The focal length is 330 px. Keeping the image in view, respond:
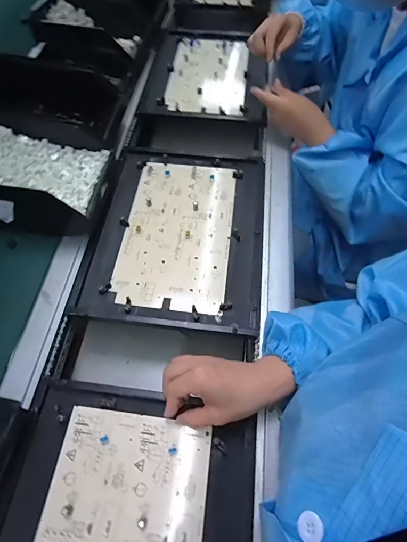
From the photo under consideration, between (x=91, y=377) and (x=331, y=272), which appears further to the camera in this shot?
(x=331, y=272)

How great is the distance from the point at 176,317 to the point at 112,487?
209 mm

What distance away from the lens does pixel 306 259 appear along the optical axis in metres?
0.756

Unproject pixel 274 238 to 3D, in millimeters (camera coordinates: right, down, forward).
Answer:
(114, -53, 536)

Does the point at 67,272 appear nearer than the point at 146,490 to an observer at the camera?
No

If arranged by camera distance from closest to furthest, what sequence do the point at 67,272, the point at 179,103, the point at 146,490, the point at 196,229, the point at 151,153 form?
the point at 146,490
the point at 67,272
the point at 196,229
the point at 151,153
the point at 179,103

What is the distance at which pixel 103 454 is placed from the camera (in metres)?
0.393

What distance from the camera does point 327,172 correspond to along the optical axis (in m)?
0.573

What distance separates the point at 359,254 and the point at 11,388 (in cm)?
65.0

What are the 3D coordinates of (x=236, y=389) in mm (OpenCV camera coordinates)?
(34, 123, 351)

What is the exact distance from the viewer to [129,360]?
0.550m

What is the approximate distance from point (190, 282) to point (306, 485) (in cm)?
29.8

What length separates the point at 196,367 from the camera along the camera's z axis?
372 mm

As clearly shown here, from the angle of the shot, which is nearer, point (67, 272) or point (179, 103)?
point (67, 272)

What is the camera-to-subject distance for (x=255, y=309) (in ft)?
1.576

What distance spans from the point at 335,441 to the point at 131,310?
0.309 meters

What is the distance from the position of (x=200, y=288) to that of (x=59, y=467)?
0.279 metres

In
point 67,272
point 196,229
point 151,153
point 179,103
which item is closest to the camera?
point 67,272

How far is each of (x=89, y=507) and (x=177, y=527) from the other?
3.81 inches

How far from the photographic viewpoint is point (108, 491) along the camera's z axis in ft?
1.229

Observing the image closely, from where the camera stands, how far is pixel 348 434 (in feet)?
0.835

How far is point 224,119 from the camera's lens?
673mm

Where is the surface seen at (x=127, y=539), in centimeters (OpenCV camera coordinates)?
(-7.9, 27.9, 35.5)
